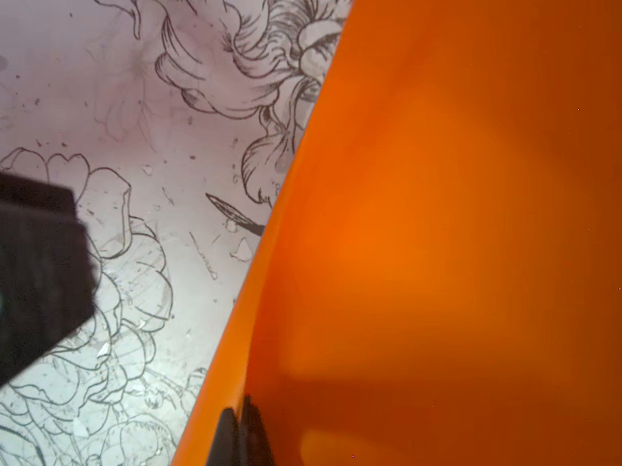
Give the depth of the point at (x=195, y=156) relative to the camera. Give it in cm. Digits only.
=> 12.2
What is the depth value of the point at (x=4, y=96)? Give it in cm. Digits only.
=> 12.3
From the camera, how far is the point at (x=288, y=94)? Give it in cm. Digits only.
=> 12.4
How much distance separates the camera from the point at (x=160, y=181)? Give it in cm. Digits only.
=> 12.2
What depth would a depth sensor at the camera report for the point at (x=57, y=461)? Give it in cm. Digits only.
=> 11.7
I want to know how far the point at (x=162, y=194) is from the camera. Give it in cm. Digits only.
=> 12.2
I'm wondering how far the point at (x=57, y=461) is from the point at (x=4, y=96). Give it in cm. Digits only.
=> 14.4
